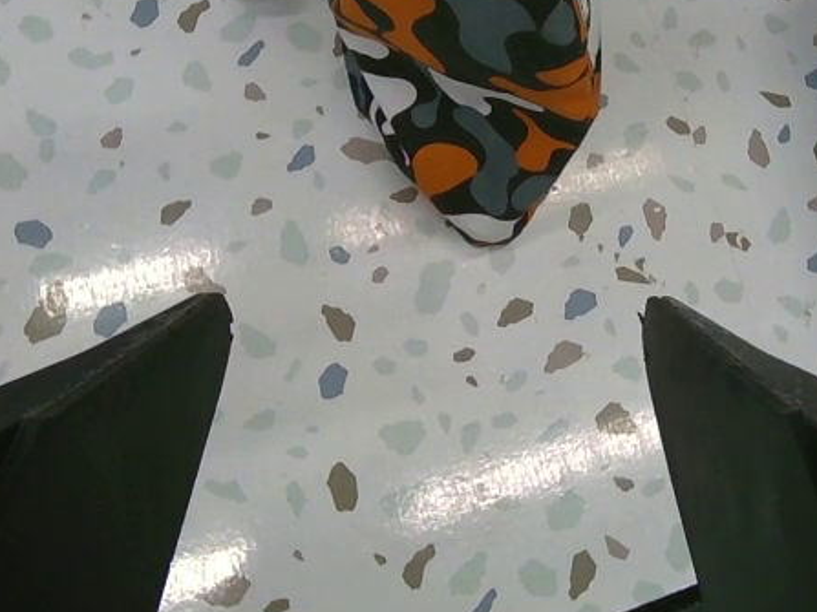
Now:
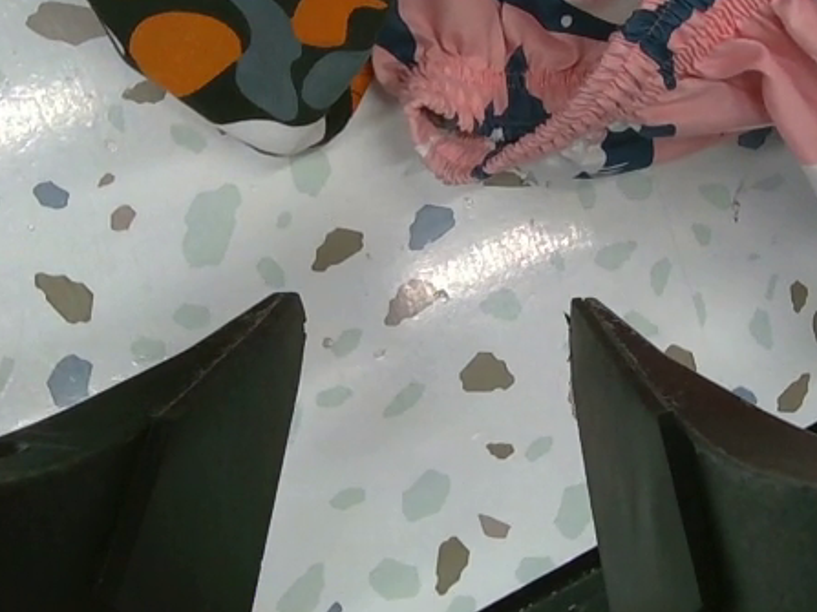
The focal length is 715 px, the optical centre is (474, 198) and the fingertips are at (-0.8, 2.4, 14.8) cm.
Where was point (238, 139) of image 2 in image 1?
[459, 230]
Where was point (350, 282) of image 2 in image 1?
[521, 337]
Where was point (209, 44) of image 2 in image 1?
[458, 164]
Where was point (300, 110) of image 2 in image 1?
[507, 209]
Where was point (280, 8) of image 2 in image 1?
[509, 145]
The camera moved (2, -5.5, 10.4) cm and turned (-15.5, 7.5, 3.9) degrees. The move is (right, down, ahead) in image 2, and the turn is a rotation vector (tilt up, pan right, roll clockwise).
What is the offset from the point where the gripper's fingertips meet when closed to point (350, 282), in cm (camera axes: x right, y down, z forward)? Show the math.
In image 1: (521, 337)
Lens distortion: small
Corrected for the turn = (521, 337) rotated by (15.5, -7.5, -3.9) degrees = (429, 141)
Disparity in y = 141 - 282 = -141 px
Pixels from centre = 141 - 198 = -57 px
Depth = (focal length · move down - pixels from centre · move ahead) / disparity = (715 · (-5.5) - (-57) · 10.4) / (-141) = (-3932.5 - (-592.8)) / (-141) = -3339.7 / (-141) = 23.7 cm
Right of the camera = (x - centre x) · depth / focal length = (350 - 474) · 23.7 / 715 = -4.1 cm
Down from the camera = (y - centre y) · depth / focal length = (282 - 198) · 23.7 / 715 = 2.8 cm
From the fingertips = (right, down, depth) - fingertips = (-4.1, 2.8, 23.7) - (-0.8, 2.4, 14.8) = (-3.3, 0.4, 8.9) cm
Between the fingers? no
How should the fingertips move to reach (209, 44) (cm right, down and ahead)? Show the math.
In image 1: (458, 164)
Lens distortion: small
Corrected for the turn = (458, 164) rotated by (15.5, -7.5, -3.9) degrees = (350, -35)
Disparity in x = 350 - 209 = 141 px
Pixels from centre = 350 - 474 = -124 px
Depth = (focal length · move right - pixels from centre · move ahead) / disparity = (715 · 2 - (-124) · 10.4) / 141 = (1430 - (-1289.6)) / 141 = 2719.6 / 141 = 19.3 cm
Right of the camera = (x - centre x) · depth / focal length = (209 - 474) · 19.3 / 715 = -7.2 cm
Down from the camera = (y - centre y) · depth / focal length = (44 - 198) · 19.3 / 715 = -4.2 cm
From the fingertips = (right, down, depth) - fingertips = (-7.2, -4.2, 19.3) - (-0.8, 2.4, 14.8) = (-6.4, -6.6, 4.5) cm
Between the fingers? no
